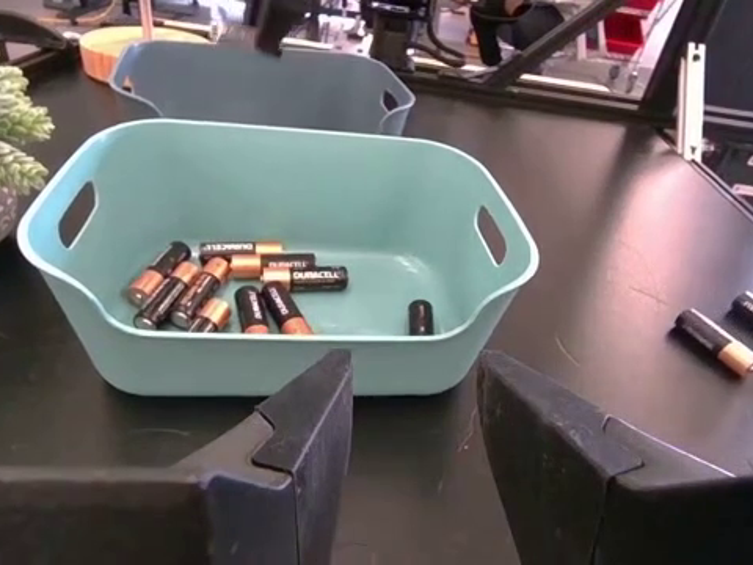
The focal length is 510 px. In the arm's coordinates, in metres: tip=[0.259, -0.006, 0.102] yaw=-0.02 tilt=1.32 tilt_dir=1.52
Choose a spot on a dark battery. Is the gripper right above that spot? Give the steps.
Dark battery: at (250, 305)
Spot straight below the gripper: below the image
Gap right in the image ≈ -0.071 m
Gap up in the image ≈ 0.163 m
Image right, in the arm's axes = (cos(yaw), sin(yaw)) = (cos(-0.02), sin(-0.02)) = (1.000, -0.020)
Image up, in the arm's axes = (-sin(yaw), cos(yaw)) = (0.020, 1.000)
Move = gap right * image right + gap up * image up = -0.071 * (1.000, -0.020) + 0.163 * (0.020, 1.000) = (-0.068, 0.164) m
Goal = tip + move = (0.259, -0.006) + (-0.068, 0.164) = (0.191, 0.158) m
Distance to move = sqrt((-0.068)^2 + 0.164^2) = 0.178 m
Lined up (within 0.02 m)? 0.178 >= 0.02, so no
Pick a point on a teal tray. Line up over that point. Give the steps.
Teal tray: at (372, 201)
Spot straight below the gripper: below the image
Gap right in the image ≈ -0.003 m
Gap up in the image ≈ 0.229 m
Image right, in the arm's axes = (cos(yaw), sin(yaw)) = (cos(-0.02), sin(-0.02)) = (1.000, -0.020)
Image up, in the arm's axes = (-sin(yaw), cos(yaw)) = (0.020, 1.000)
Move = gap right * image right + gap up * image up = -0.003 * (1.000, -0.020) + 0.229 * (0.020, 1.000) = (0.002, 0.229) m
Goal = tip + move = (0.259, -0.006) + (0.002, 0.229) = (0.261, 0.223) m
Distance to move = sqrt(0.002^2 + 0.229^2) = 0.229 m
Lined up already (within 0.02 m)? 0.229 >= 0.02, so no
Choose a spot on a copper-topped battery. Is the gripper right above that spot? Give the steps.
Copper-topped battery: at (141, 289)
Spot straight below the gripper: below the image
Gap right in the image ≈ -0.133 m
Gap up in the image ≈ 0.162 m
Image right, in the arm's axes = (cos(yaw), sin(yaw)) = (cos(-0.02), sin(-0.02)) = (1.000, -0.020)
Image up, in the arm's axes = (-sin(yaw), cos(yaw)) = (0.020, 1.000)
Move = gap right * image right + gap up * image up = -0.133 * (1.000, -0.020) + 0.162 * (0.020, 1.000) = (-0.130, 0.165) m
Goal = tip + move = (0.259, -0.006) + (-0.130, 0.165) = (0.129, 0.159) m
Distance to move = sqrt((-0.130)^2 + 0.165^2) = 0.210 m
Lined up (within 0.02 m)? 0.210 >= 0.02, so no
